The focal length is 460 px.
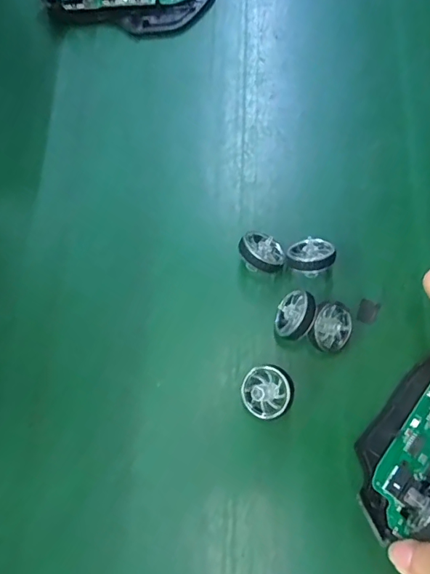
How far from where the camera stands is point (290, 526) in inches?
18.35

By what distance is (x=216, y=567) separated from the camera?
432 mm

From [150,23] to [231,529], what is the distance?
0.45 m

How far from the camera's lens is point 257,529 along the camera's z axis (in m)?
0.46

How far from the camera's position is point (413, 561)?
0.598 feet

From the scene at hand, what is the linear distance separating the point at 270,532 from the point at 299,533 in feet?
0.10

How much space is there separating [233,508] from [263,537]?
42mm

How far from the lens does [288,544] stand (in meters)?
0.45

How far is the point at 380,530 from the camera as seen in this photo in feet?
0.66

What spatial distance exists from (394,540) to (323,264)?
5.32 inches

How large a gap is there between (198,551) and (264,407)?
0.30 meters

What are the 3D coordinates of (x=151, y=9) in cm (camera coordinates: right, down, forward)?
(-4.2, -18.6, 32.9)

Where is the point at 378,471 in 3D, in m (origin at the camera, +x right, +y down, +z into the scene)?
(0.079, 0.089, 0.212)

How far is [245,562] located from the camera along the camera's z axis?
1.435 feet

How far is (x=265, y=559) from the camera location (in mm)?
439

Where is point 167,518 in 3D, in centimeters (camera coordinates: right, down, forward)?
(-4.7, 23.5, 45.5)

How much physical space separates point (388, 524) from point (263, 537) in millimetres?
293

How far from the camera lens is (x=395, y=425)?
0.731ft
